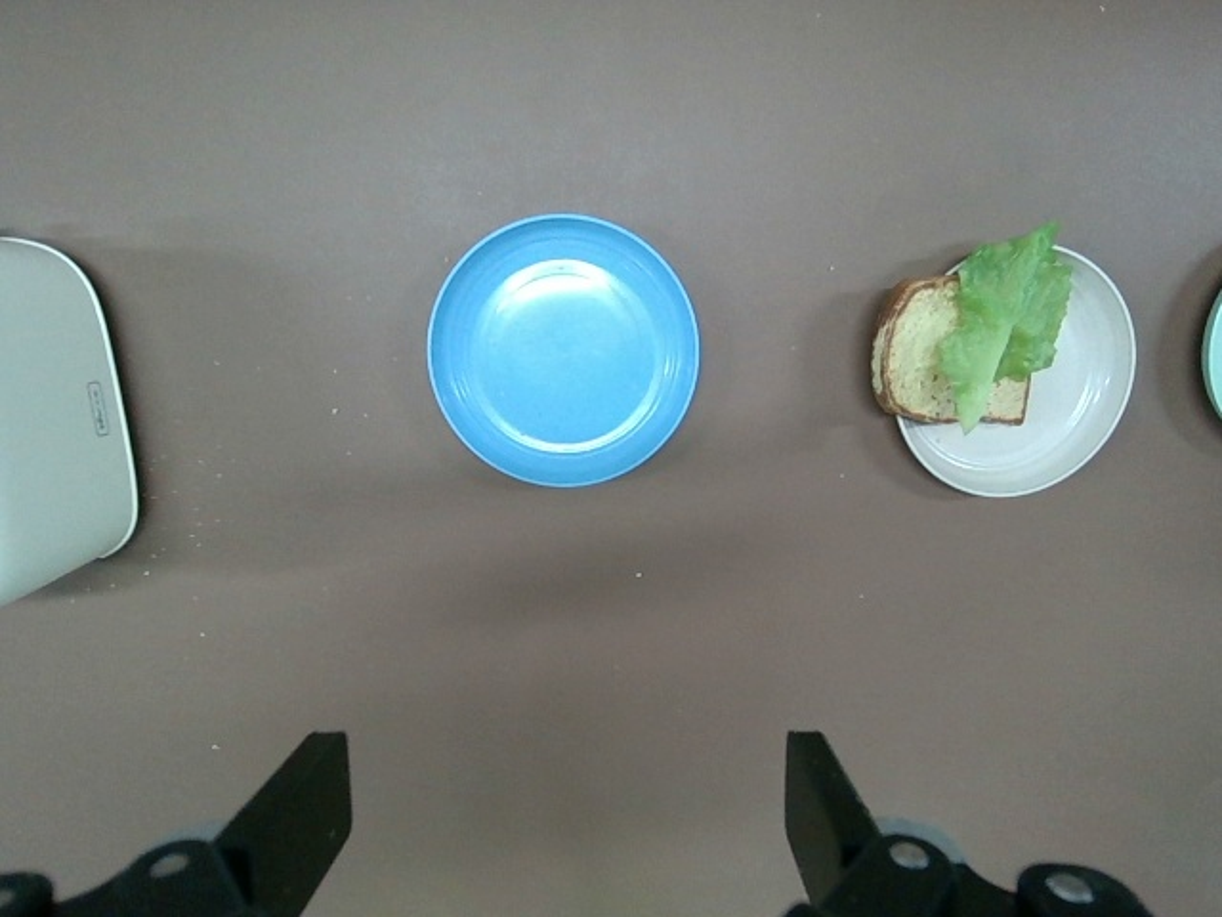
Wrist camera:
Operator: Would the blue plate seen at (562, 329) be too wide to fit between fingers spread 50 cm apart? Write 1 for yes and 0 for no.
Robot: 0
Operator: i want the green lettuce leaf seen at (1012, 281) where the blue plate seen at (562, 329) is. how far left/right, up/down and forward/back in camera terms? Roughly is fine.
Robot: 33 cm to the left, 3 cm down, 3 cm forward.
